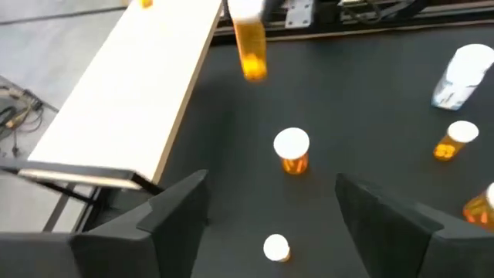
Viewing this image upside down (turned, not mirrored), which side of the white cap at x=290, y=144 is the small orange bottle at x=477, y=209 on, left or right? Left.
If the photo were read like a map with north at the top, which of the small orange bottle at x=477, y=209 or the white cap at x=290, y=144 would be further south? The small orange bottle.
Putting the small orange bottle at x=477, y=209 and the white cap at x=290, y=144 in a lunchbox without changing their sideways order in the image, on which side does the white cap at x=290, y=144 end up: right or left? Left.
